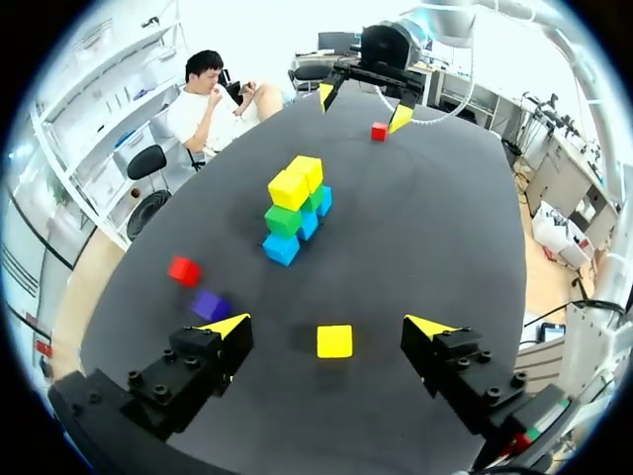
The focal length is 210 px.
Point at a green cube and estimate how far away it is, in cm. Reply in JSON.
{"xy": [284, 222], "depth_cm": 22.0}
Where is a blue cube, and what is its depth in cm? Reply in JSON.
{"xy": [280, 249], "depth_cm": 23.6}
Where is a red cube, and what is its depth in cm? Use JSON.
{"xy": [185, 272], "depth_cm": 22.9}
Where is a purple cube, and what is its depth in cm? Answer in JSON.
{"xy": [214, 309], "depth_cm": 19.9}
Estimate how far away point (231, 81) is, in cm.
132.7
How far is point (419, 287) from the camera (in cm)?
23.0
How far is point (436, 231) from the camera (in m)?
0.272
